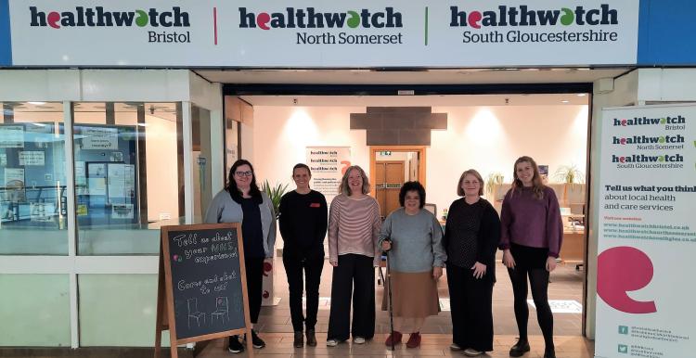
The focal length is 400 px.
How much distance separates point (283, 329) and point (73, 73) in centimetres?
292

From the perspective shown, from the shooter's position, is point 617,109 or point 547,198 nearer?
point 617,109

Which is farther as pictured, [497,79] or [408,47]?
[497,79]

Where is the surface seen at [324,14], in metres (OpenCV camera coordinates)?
(-0.18, -1.27, 3.08)

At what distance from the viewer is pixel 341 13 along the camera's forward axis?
3.08 m

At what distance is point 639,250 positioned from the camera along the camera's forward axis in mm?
2594

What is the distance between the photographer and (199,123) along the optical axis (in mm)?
3768

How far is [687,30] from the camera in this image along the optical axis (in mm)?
3004

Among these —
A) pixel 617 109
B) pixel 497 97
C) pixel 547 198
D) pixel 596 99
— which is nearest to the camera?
pixel 617 109

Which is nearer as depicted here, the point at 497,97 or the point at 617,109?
the point at 617,109

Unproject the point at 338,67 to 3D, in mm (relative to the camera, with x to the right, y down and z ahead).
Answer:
(-77, -878, 3146)

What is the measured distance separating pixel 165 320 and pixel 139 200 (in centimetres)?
114

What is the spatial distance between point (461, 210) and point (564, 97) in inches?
84.0

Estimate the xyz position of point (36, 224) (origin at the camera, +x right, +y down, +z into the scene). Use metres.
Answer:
(-2.64, 0.39, 3.39)

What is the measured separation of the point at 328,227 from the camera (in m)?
3.45

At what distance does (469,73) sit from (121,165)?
310cm

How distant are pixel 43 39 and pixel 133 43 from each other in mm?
683

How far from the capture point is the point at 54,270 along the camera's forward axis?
131 inches

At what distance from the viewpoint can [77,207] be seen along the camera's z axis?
11.0 feet

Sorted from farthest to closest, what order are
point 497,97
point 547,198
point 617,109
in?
point 497,97 > point 547,198 > point 617,109

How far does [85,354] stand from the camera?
11.1 ft

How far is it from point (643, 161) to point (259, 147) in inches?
235

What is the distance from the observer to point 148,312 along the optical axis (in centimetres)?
338
